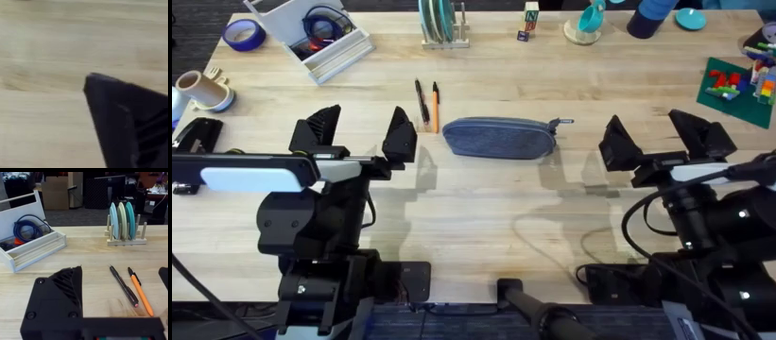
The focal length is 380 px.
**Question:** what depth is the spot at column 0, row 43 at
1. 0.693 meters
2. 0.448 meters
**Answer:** 2

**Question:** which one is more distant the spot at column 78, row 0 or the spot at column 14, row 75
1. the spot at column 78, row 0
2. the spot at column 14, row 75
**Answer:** 1

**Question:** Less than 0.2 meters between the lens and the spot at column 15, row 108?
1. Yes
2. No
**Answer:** 2

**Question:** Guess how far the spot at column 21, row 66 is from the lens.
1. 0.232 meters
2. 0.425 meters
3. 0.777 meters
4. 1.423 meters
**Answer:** 2

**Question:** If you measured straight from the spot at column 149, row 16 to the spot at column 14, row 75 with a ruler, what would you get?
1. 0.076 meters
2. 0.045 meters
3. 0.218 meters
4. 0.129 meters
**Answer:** 3

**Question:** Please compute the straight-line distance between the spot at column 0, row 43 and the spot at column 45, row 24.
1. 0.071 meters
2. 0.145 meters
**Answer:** 1

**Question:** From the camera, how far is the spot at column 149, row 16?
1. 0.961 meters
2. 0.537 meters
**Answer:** 2

